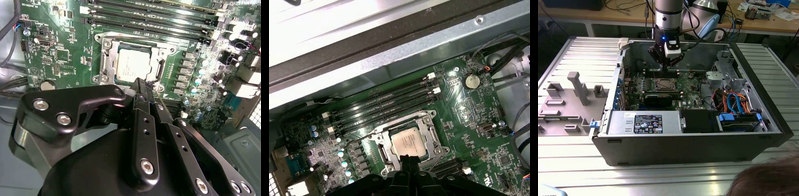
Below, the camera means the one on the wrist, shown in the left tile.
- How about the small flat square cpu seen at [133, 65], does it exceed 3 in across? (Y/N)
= N
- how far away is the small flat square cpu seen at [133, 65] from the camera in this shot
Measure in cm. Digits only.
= 20.8
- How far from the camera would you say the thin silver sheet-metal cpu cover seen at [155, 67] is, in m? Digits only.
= 0.210
